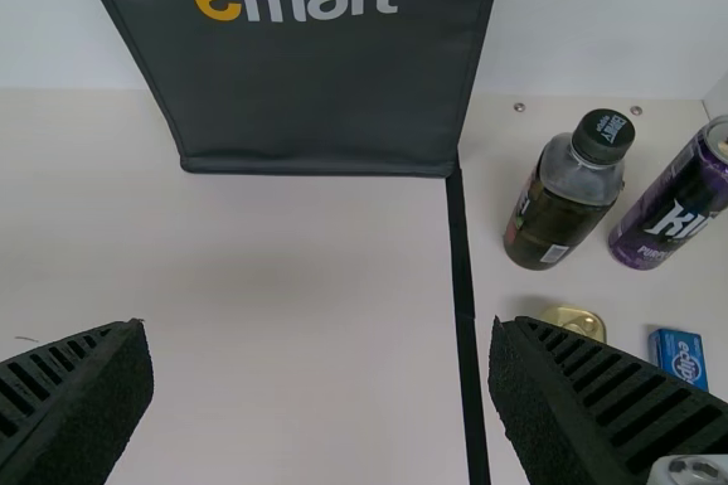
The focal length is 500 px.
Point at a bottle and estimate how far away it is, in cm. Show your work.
Location: (574, 184)
Endpoints: (534, 171), (609, 209)
Apparent size = sqrt((609 - 534)^2 + (209 - 171)^2) = 84 px
Physical size ≈ 6.7 cm
Distance = focal length * physical size / apparent size = 500 * 6.7 / 84 = 39.9 cm
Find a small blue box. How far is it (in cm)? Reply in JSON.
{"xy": [675, 350], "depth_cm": 43.3}
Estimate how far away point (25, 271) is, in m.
0.491
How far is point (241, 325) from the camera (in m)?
0.470
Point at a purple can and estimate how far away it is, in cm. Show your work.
Location: (714, 169)
Endpoints: (666, 170), (713, 217)
Apparent size = sqrt((713 - 666)^2 + (217 - 170)^2) = 66 px
Physical size ≈ 5.3 cm
Distance = focal length * physical size / apparent size = 500 * 5.3 / 66 = 40.2 cm
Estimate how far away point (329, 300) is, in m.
0.482
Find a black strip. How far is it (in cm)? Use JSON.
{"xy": [457, 218], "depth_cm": 52.4}
